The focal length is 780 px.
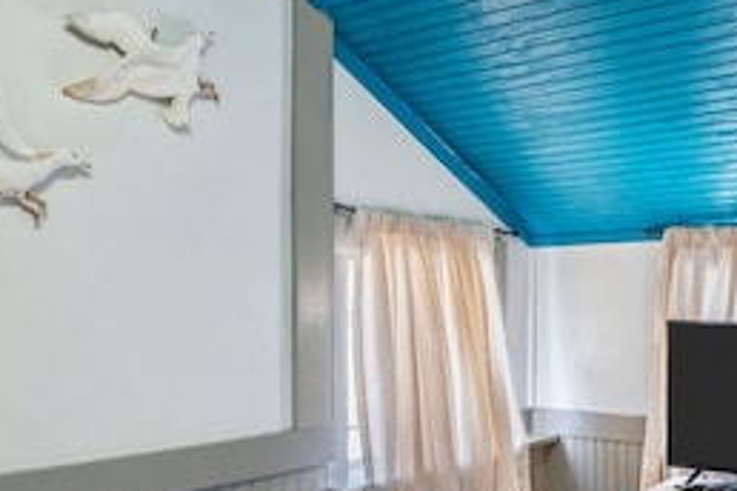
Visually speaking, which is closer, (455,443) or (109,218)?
(109,218)

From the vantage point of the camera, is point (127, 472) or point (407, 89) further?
point (407, 89)

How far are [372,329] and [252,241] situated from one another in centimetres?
45

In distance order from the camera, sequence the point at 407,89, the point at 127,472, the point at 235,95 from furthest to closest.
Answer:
the point at 407,89 → the point at 235,95 → the point at 127,472

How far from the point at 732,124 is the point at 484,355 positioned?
1.11m

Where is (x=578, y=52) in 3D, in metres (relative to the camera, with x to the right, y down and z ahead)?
(0.58, -0.52, 2.11)

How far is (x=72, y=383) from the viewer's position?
5.89ft

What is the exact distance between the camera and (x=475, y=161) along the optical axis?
2.79m

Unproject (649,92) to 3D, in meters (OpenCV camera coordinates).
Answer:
(0.80, -0.43, 2.13)

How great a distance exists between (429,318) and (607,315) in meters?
0.76

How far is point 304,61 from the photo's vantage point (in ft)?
7.52

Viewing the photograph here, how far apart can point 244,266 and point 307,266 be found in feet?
0.59

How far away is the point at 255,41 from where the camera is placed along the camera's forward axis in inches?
86.9

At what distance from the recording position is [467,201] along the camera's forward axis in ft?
9.33

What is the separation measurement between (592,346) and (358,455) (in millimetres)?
1037

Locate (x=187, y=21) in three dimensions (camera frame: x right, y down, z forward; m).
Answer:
(-0.38, -0.51, 2.07)

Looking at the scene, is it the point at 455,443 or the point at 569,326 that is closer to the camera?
the point at 455,443

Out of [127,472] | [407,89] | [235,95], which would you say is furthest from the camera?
[407,89]

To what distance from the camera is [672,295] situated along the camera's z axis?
2524mm

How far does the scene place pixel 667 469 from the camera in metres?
2.45

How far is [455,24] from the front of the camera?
2207mm

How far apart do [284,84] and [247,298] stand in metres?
0.59

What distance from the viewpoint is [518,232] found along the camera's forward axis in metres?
3.04
